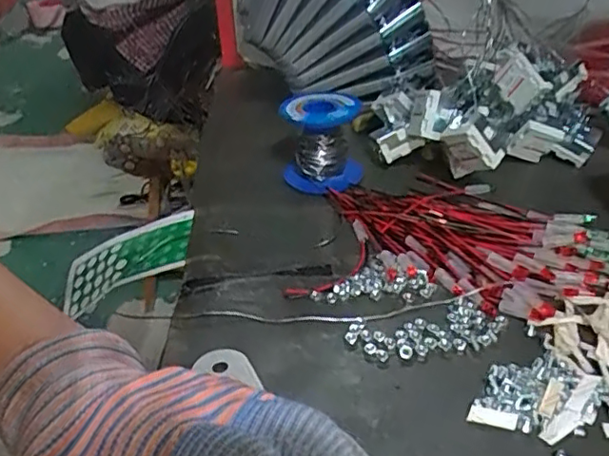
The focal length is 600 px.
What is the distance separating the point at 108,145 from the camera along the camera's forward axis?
1235 millimetres

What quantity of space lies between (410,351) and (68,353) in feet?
0.56

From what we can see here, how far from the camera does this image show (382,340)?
32.8cm

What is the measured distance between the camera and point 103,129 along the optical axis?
1.22 m

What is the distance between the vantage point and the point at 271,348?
334mm

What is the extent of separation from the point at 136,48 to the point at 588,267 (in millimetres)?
967

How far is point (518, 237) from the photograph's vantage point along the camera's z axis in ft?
1.27

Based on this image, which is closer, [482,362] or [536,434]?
[536,434]

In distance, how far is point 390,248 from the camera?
395 mm

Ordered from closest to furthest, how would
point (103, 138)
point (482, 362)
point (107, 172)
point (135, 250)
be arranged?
point (482, 362) → point (135, 250) → point (103, 138) → point (107, 172)

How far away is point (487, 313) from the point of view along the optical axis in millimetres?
342

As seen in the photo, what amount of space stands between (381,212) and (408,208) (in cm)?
2.1

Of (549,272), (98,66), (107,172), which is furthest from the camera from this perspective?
(107,172)

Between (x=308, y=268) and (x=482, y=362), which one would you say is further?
(x=308, y=268)

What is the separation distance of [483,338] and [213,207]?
221 mm

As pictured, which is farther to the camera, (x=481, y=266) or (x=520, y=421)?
(x=481, y=266)

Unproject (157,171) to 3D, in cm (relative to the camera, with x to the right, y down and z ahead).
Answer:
(-30.1, -11.6, 122.9)

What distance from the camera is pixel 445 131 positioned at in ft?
1.45

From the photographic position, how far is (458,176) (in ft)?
1.62

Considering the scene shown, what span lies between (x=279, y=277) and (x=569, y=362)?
6.86 inches

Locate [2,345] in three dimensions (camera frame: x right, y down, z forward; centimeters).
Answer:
(-12.8, 5.0, 25.4)

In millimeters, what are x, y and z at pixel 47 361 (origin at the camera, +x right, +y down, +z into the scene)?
(-103, 54, 241)

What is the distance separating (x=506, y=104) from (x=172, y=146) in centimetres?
86.6
